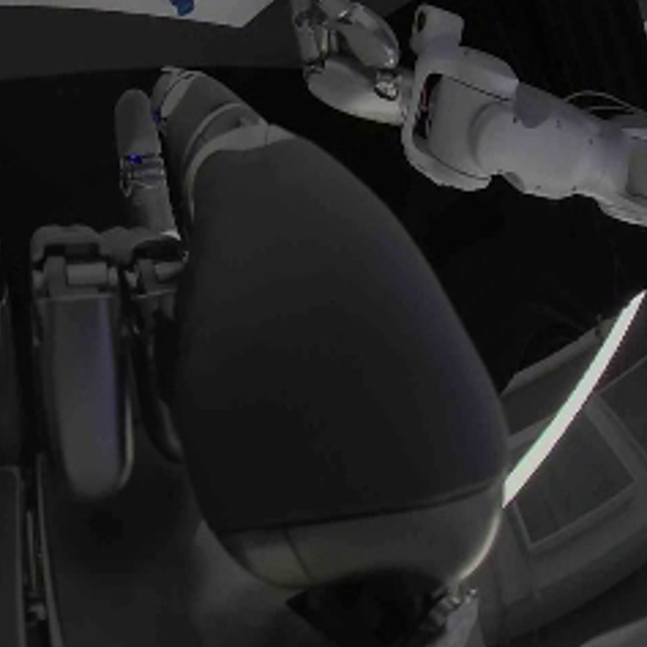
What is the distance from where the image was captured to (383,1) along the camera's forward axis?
56.9cm

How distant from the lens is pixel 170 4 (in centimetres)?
25.0

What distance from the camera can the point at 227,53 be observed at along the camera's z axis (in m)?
0.461

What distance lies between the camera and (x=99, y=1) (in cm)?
19.1

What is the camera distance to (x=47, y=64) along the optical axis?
22.7 centimetres

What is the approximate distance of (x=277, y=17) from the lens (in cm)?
42.5
